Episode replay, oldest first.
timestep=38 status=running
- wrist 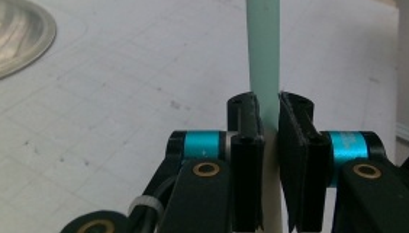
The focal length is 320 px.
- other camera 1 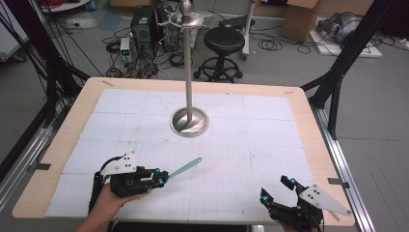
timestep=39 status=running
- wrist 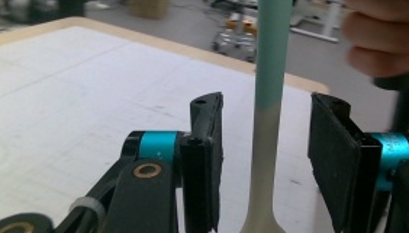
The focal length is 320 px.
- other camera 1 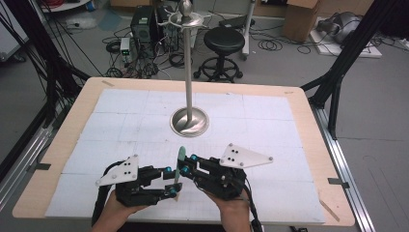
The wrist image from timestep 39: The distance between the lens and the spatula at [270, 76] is 8.0 centimeters.
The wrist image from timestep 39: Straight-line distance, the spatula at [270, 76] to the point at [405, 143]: 3.8 centimeters.
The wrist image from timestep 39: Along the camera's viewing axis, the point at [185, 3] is 360.8 centimeters out.
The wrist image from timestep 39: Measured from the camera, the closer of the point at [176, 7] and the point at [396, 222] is the point at [396, 222].
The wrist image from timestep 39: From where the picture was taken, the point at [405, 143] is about 7.5 centimeters away.
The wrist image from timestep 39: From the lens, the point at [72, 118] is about 37.2 centimeters away.
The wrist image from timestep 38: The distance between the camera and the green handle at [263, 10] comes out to 12.1 centimeters.
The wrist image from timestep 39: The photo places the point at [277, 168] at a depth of 33.5 centimeters.
